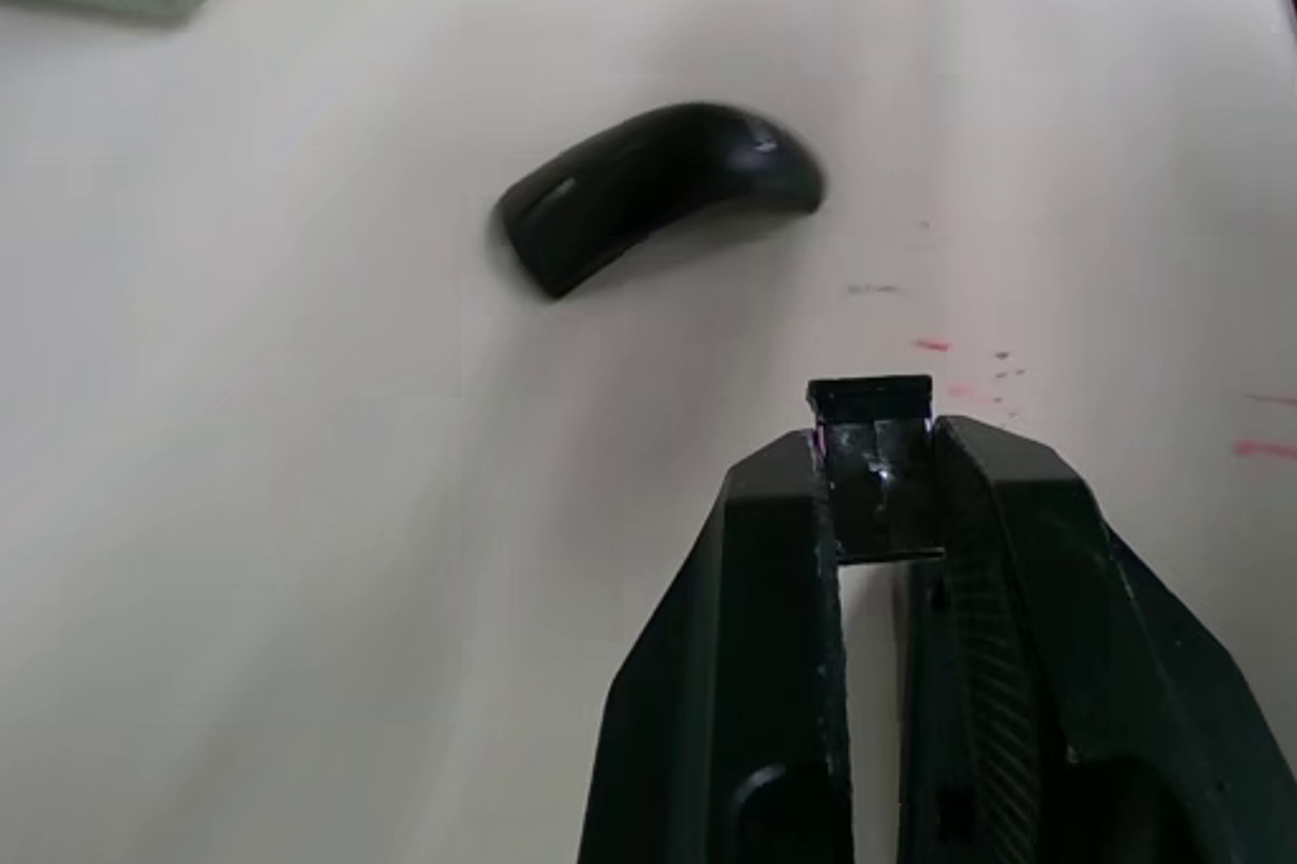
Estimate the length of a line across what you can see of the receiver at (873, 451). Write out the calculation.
Actual size ≈ 1.9 cm
Endpoints: (869, 379), (879, 561)
Size in the image = √((879 − 869)² + (561 − 379)²) = 182 px
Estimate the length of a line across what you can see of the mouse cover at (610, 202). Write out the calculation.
Actual size ≈ 10.0 cm
Endpoints: (502, 239), (798, 139)
Size in the image = √((798 − 502)² + (239 − 139)²) = 312 px
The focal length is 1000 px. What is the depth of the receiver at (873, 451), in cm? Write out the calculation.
Depth = focal length × actual size ÷ size in the image = 1000 × 1.9 ÷ 182 = 10.4 cm
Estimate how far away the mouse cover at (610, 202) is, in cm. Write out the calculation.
Depth = focal length × actual size ÷ size in the image = 1000 × 10.0 ÷ 312 = 32.1 cm
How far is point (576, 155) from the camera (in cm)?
32.0
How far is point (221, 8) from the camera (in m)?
0.42
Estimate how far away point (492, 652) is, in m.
0.23
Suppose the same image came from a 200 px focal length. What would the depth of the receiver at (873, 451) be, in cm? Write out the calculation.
Depth = focal length × actual size ÷ size in the image = 200 × 1.9 ÷ 182 = 2.1 cm
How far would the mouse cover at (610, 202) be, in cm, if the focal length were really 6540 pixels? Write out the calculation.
Depth = focal length × actual size ÷ size in the image = 6540 × 10.0 ÷ 312 = 209.6 cm
